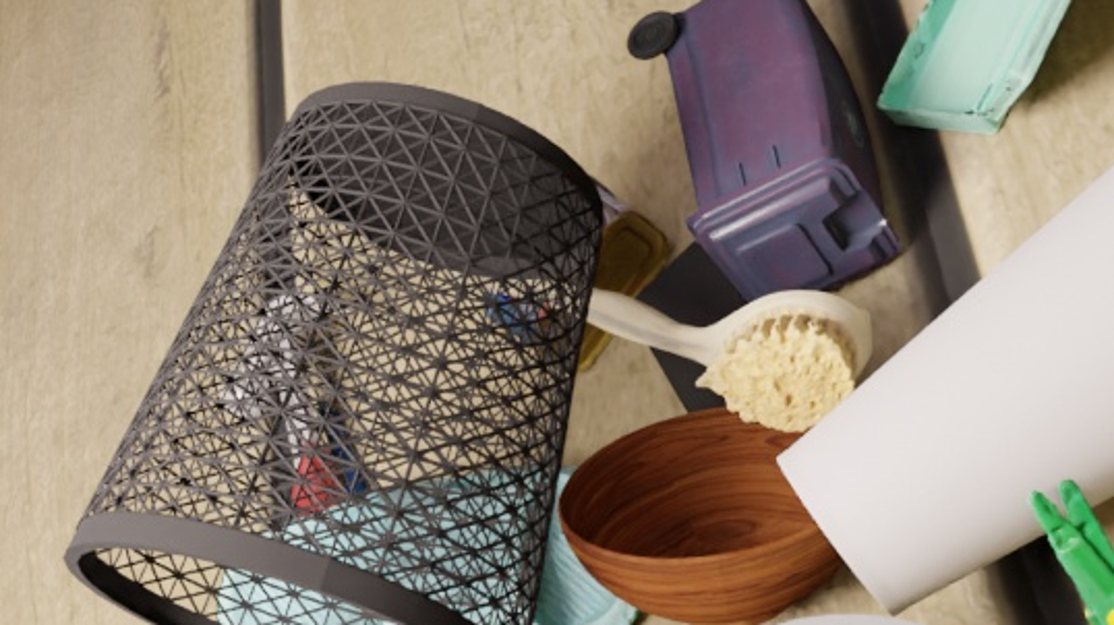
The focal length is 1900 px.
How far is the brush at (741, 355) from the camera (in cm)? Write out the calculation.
Edges: (587, 324), (871, 324)
Actual span across the line of sight ≈ 14.3 cm
Span in the image = 871 − 587 = 284 px
Depth = focal length × actual span ÷ span in the image = 1900 × 14.3 ÷ 284 = 95.7 cm
